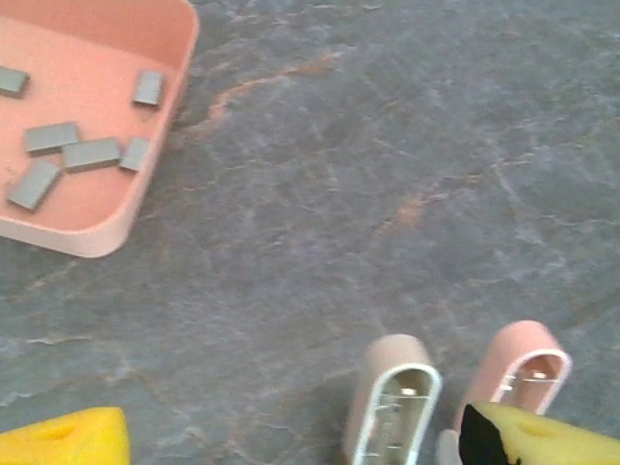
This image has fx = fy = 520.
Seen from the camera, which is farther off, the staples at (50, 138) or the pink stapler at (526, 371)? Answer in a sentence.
Measured from the camera, the farther of the staples at (50, 138) and the pink stapler at (526, 371) is the staples.
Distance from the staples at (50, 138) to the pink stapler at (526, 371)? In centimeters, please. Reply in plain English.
Straight-line distance, the pink stapler at (526, 371) to the staples at (50, 138): 22.6 cm.
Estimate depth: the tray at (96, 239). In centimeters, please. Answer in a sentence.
The tray at (96, 239) has a depth from the camera of 20.2 cm.
